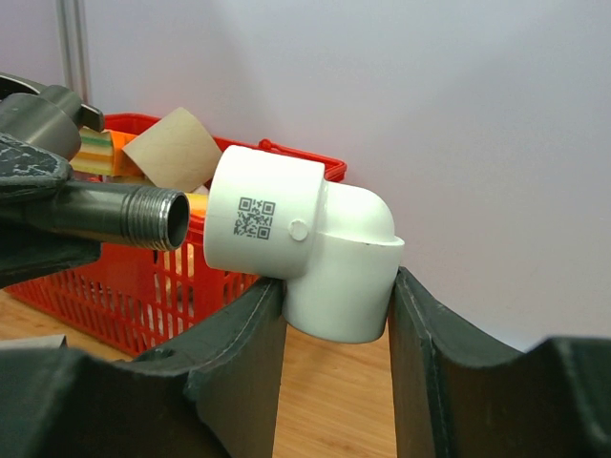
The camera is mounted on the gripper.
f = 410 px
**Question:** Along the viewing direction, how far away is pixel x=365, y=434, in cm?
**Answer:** 45.9 cm from the camera.

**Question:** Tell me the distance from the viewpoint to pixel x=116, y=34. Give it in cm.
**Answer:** About 74.2 cm.

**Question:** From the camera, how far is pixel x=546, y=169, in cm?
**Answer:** That's 53.1 cm.

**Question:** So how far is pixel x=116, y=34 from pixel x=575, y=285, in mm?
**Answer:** Just about 857 mm.

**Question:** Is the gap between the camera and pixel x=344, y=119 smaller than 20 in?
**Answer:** No

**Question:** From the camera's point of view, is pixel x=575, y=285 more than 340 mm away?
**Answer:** Yes

